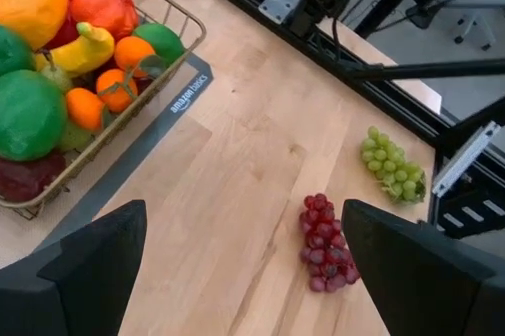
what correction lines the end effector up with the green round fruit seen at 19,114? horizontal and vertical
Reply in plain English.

For the TCP to aim directly at the green round fruit seen at 19,114, the required in-plane correction is 163mm left and 2mm up.

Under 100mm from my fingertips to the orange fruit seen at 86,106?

nope

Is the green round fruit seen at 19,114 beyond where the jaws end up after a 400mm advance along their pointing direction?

nope

